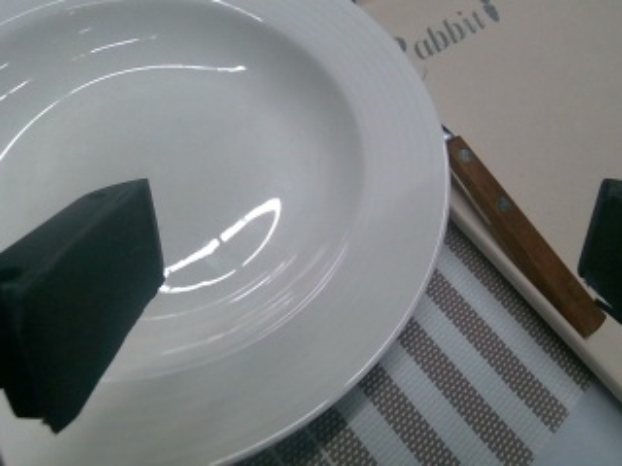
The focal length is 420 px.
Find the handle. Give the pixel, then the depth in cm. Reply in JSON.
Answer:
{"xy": [516, 233], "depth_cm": 16.7}

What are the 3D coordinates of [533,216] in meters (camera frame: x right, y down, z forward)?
(0.102, -0.008, 0.185)

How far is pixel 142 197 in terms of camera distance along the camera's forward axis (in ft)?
0.268

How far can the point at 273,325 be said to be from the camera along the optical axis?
0.449 ft

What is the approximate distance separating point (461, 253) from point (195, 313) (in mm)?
110

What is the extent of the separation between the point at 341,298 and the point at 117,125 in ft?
0.390

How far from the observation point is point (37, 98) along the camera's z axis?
175 millimetres

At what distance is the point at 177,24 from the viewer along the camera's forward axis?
0.624 ft

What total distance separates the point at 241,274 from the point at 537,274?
11.6 centimetres

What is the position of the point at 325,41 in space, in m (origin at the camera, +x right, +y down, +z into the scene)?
(0.007, -0.083, 0.182)

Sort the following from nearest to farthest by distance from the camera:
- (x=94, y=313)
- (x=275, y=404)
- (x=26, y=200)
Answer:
(x=94, y=313), (x=275, y=404), (x=26, y=200)

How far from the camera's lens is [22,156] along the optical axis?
0.168m

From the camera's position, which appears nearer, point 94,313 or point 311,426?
point 94,313

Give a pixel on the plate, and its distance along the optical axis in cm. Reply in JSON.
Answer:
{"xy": [224, 195], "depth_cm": 17.2}

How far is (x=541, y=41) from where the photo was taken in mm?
234

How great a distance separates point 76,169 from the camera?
0.560 feet

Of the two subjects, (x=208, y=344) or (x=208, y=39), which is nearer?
(x=208, y=344)

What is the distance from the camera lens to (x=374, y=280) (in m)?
0.137

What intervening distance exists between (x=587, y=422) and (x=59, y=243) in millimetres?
182
